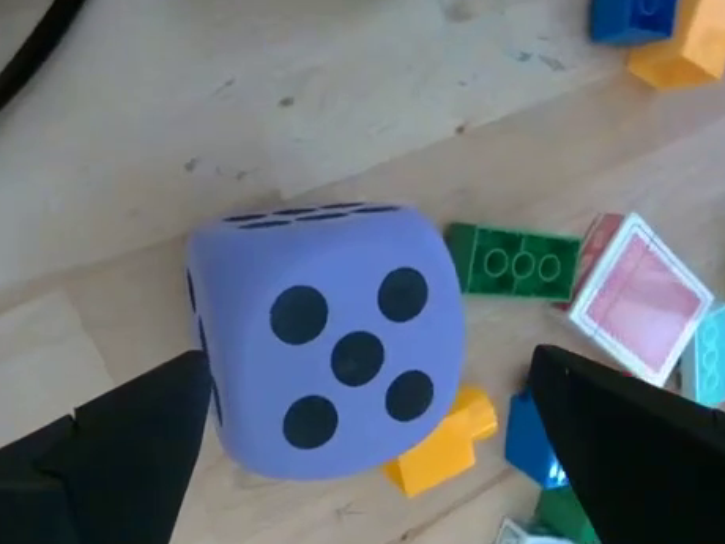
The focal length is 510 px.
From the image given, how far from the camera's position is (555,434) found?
0.100 m

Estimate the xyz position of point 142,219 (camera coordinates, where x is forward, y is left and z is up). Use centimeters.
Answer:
(18.9, 8.4, 2.0)

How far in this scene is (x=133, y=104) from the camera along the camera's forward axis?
18.1 cm

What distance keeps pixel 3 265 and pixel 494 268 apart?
20.1 centimetres

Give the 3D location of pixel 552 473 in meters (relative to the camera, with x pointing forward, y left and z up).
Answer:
(0.263, -0.095, -0.102)

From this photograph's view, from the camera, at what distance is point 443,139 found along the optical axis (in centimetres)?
23.9

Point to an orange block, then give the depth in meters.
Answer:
(445, 443), 0.229 meters

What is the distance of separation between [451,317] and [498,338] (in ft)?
0.398

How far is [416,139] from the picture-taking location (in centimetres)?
23.3

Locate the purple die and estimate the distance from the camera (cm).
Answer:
(333, 341), 14.4 cm

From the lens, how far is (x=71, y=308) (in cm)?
18.3

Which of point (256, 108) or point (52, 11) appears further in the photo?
point (256, 108)

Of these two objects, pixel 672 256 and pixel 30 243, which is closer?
pixel 30 243

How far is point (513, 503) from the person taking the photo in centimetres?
29.9

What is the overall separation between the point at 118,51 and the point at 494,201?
177 mm

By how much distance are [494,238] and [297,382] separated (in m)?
0.135

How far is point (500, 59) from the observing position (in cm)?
24.5

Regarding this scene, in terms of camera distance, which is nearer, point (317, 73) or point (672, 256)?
point (317, 73)

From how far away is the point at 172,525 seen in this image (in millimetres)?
86
